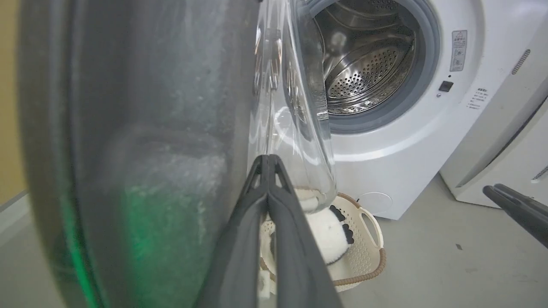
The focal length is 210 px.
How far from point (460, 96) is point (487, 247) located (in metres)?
0.602

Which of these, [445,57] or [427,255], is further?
[427,255]

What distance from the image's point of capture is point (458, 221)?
74.6cm

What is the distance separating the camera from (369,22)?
690mm

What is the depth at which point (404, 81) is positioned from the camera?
479 mm

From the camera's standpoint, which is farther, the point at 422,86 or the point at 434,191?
the point at 434,191

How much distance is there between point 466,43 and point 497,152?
1.785ft

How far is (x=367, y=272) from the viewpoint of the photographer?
47.4cm

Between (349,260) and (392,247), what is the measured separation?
0.202m

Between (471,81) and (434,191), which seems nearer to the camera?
(471,81)

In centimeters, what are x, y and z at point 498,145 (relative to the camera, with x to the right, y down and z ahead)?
(78.2, -1.2, 67.5)

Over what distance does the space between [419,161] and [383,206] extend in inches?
7.81

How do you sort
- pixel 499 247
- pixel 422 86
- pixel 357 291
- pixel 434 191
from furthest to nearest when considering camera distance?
pixel 434 191 → pixel 499 247 → pixel 357 291 → pixel 422 86

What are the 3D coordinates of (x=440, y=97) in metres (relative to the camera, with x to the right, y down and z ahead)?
(0.381, -0.117, 0.457)

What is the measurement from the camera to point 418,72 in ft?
1.449

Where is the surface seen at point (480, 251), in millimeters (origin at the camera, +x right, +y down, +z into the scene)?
(700, 344, 653)

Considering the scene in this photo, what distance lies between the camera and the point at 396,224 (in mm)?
719

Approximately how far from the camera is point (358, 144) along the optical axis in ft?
1.861

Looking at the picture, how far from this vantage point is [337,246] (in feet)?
1.734

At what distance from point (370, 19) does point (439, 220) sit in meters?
0.758

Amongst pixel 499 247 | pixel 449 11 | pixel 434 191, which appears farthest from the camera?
pixel 434 191

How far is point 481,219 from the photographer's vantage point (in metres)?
0.761

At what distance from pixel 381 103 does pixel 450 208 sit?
2.019 feet
